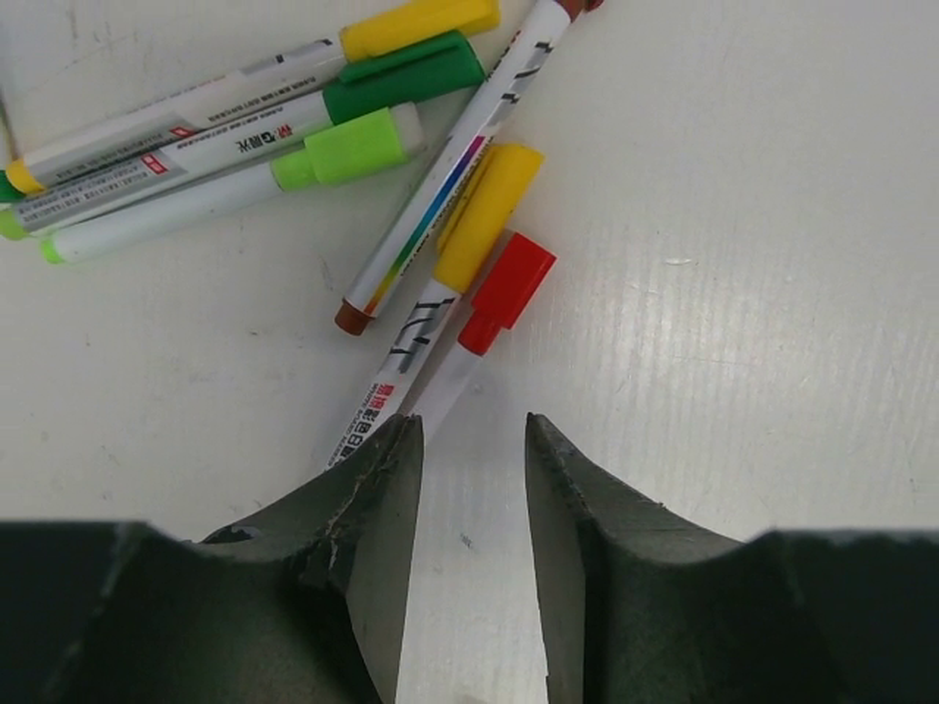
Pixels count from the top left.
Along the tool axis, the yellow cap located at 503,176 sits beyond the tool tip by 0.05 meters.
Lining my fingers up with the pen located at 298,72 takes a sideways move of 0.05 meters left.
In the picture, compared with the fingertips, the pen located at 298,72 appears higher.
